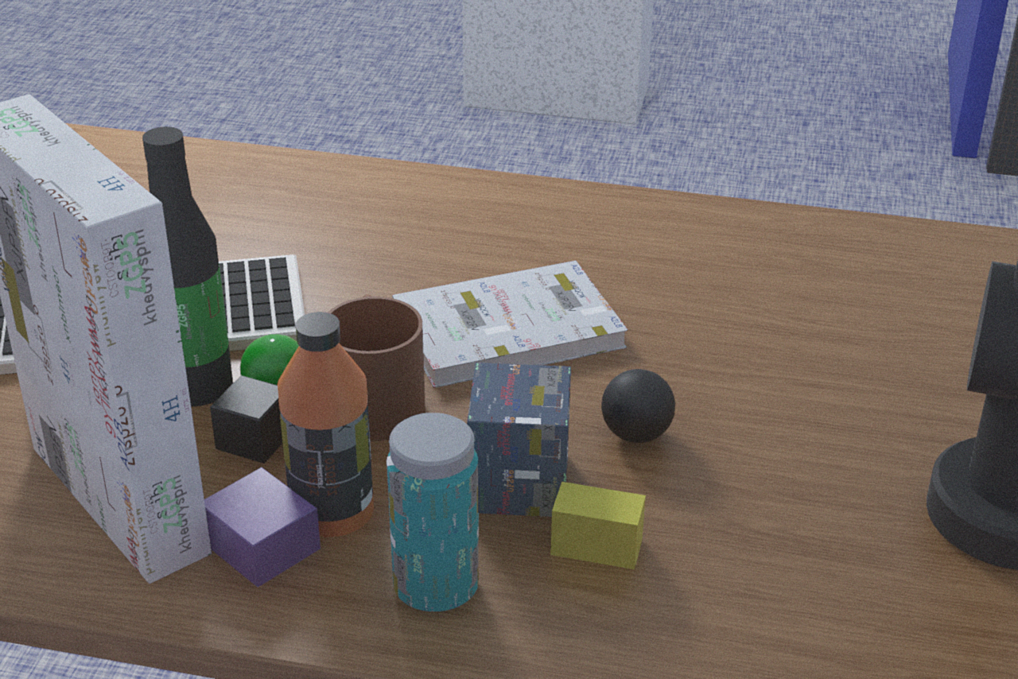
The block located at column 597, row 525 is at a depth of 1.07 m.
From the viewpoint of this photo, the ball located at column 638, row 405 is 1.17 m away.
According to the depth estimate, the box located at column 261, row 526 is 1.06 m from the camera.
